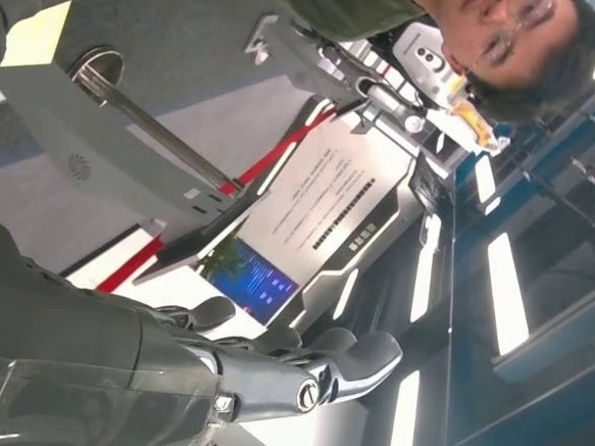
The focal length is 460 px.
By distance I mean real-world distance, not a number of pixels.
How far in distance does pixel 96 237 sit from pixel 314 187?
3.180 m

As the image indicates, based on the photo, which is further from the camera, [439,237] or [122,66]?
[439,237]

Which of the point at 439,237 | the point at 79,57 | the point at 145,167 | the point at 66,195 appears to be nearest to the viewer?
the point at 145,167

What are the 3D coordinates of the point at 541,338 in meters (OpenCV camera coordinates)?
(1.275, 0.603, 2.404)

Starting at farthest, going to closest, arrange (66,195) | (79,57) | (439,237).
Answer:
(439,237) → (66,195) → (79,57)

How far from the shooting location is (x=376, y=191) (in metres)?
6.209

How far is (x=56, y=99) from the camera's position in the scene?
5.113 feet

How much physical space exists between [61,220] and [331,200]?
3.797 metres

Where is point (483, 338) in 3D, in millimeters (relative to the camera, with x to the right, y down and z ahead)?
(1246, 774, 3083)

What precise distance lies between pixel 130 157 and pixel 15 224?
1.354m

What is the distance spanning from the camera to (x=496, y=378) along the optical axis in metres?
2.719

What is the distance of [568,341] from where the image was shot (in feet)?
7.663

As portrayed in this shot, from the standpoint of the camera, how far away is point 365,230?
6.044 m

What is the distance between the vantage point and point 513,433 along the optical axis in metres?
2.264

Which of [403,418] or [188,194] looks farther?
[403,418]

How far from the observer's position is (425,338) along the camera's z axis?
3.931 metres

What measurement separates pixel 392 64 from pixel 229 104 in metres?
2.326

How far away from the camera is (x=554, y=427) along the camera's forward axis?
2178mm

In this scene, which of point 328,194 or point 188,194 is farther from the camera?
point 328,194

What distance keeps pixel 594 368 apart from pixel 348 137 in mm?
4669

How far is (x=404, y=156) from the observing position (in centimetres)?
636.7

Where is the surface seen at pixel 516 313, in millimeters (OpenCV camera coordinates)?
(1342, 556, 2811)

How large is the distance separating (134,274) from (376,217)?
4785mm
